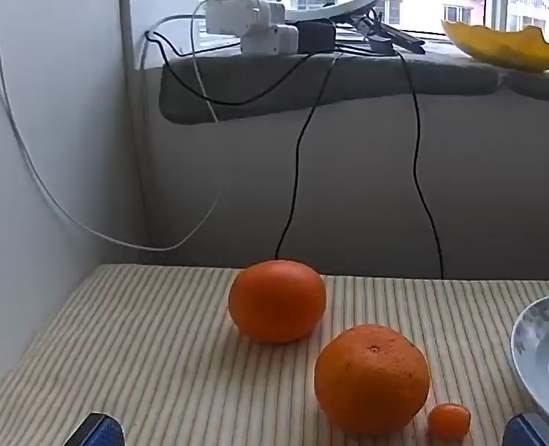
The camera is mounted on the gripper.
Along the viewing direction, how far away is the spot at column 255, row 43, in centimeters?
54.6 centimeters
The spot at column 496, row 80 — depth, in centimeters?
48.2 centimeters
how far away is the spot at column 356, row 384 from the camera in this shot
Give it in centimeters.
24.2 centimeters
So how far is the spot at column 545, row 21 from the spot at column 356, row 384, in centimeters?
135.1 centimeters
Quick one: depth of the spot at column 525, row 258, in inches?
22.7 inches
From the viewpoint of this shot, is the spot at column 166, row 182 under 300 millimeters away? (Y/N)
N
